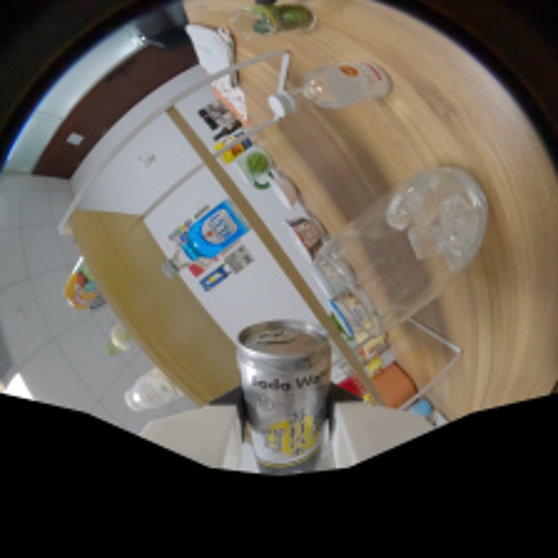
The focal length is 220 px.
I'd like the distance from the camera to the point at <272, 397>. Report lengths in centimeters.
9.1cm

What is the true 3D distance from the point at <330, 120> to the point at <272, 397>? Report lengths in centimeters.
28.9cm

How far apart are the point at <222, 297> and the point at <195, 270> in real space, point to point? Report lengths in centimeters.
37.9cm

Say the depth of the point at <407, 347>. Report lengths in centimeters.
50.3cm

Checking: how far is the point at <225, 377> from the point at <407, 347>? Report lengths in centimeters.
48.2cm

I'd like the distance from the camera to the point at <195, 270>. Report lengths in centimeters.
199.7cm

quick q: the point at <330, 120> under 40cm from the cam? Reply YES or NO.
YES

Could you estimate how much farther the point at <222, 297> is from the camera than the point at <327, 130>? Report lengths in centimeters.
183.5cm

